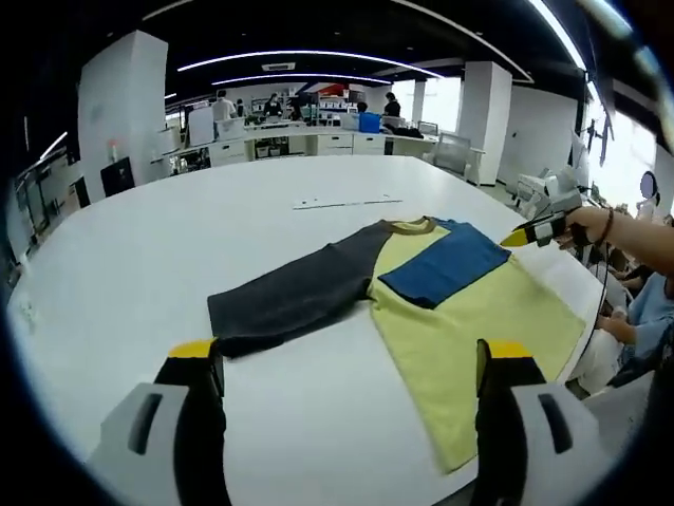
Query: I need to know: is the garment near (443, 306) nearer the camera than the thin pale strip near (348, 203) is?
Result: Yes.
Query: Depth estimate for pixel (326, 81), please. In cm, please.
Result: ~531.6 centimetres.
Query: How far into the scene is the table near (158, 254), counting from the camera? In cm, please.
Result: ~34.4 centimetres.
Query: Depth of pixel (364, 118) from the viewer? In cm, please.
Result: ~229.7 centimetres.
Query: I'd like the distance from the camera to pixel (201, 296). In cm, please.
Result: ~27.3 centimetres.
